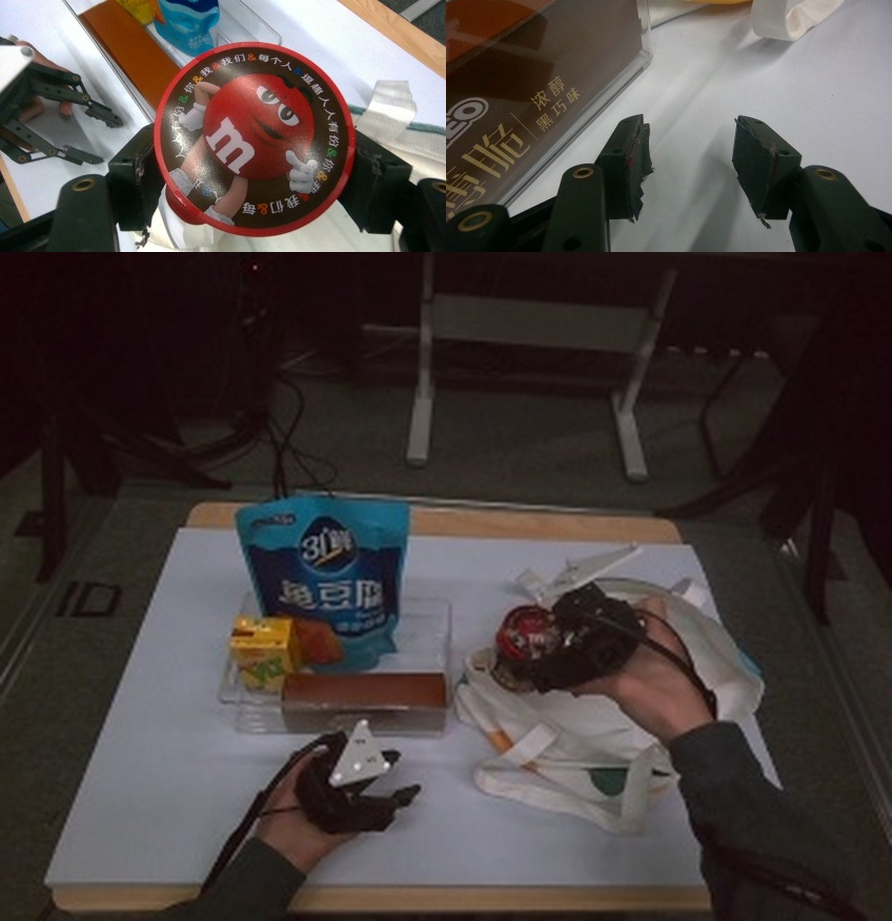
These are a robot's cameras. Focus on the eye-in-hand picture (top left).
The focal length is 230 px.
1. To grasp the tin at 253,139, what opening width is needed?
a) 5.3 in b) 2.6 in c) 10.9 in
b
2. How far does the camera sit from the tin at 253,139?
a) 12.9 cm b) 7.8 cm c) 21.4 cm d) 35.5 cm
b
